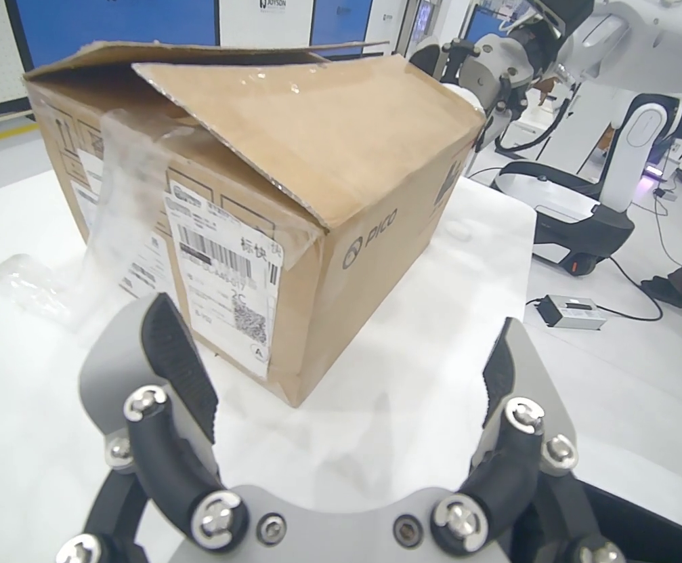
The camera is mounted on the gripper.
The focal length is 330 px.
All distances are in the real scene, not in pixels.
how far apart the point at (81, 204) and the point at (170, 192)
Approx. 12.6 centimetres

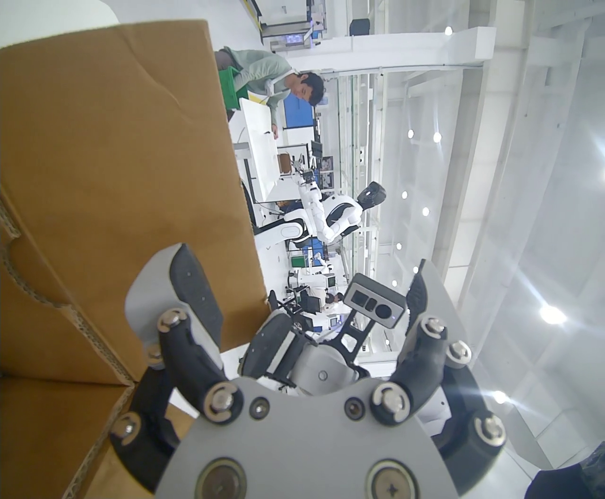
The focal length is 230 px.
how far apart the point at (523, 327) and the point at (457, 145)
Approx. 520.9 centimetres

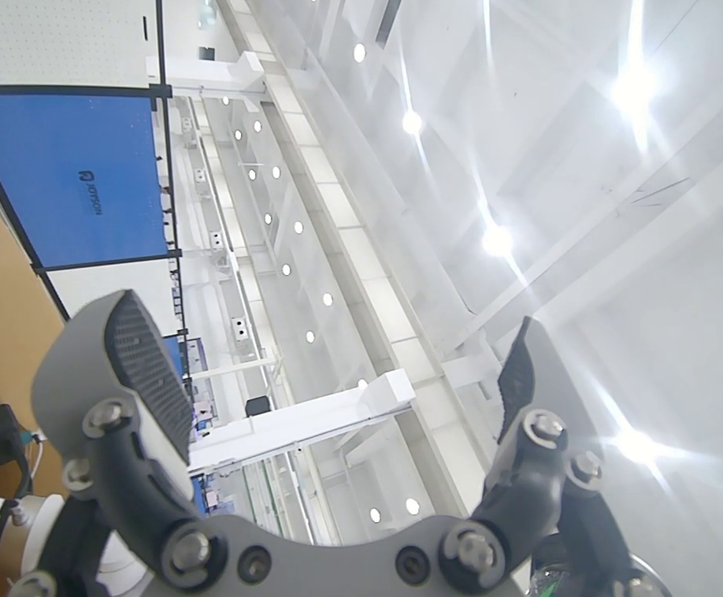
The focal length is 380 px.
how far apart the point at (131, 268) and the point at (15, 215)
Approx. 88.5 centimetres

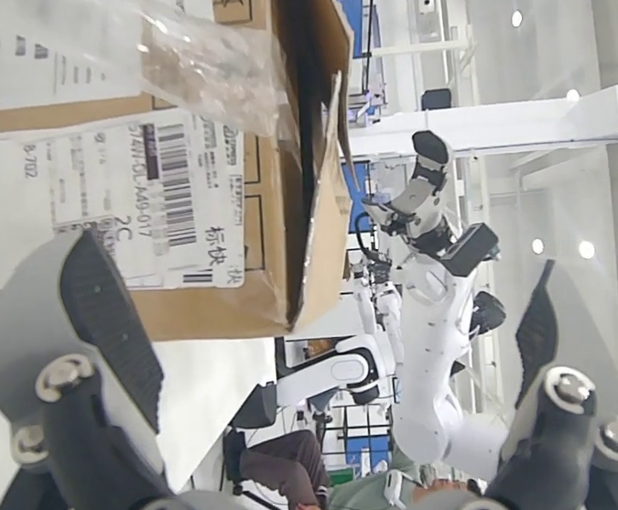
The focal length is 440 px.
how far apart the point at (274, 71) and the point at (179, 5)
Approx. 5.9 centimetres

